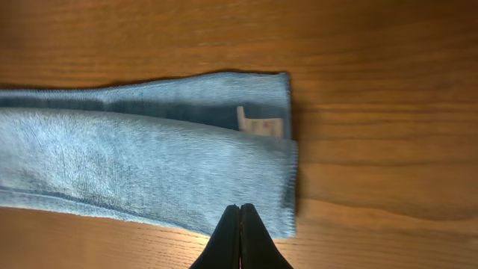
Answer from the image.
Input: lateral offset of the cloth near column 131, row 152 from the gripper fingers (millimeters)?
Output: left by 80 mm
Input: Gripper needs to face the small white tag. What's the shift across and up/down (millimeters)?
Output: right by 21 mm, then up by 5 mm
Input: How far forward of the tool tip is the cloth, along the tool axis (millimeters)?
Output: 87 mm
